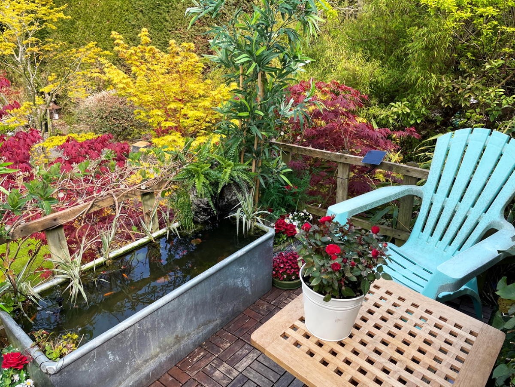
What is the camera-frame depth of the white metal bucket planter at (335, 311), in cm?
116.4
